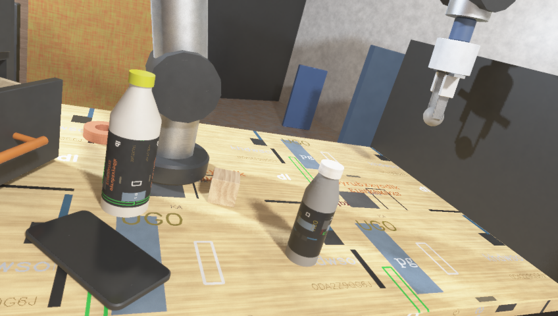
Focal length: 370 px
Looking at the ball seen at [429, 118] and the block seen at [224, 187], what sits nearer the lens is the block.
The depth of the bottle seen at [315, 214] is 465 mm.
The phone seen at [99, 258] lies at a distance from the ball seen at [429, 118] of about 680 mm.
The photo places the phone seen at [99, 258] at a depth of 397 mm.
